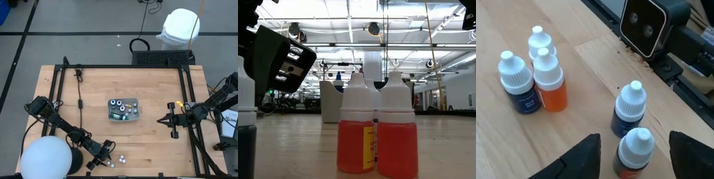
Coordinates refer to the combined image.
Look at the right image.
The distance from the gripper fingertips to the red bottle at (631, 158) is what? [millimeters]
12 mm
